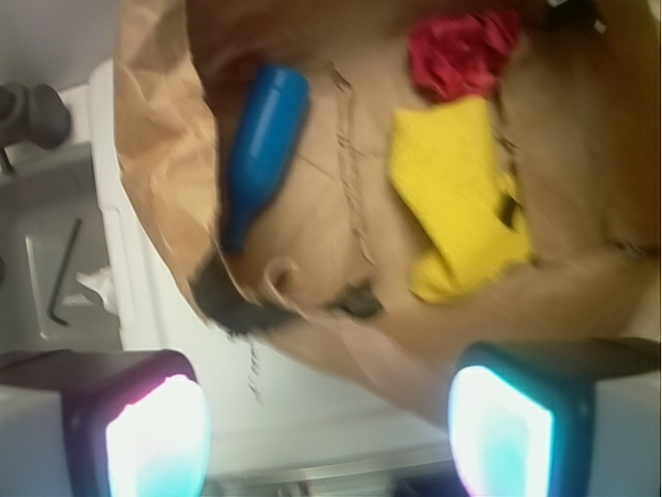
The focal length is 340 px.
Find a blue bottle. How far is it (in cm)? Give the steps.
Location: (276, 106)
Endpoints: (228, 250), (289, 69)
Size in pixels = sqrt((289 - 228)**2 + (250 - 69)**2) = 191 px
True size ~ 12.1 cm
Distance from the camera = focal length * true size / size in pixels = 340 * 12.1 / 191 = 21.5 cm
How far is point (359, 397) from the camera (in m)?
0.205
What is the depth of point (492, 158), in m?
0.188
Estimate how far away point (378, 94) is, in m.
0.234
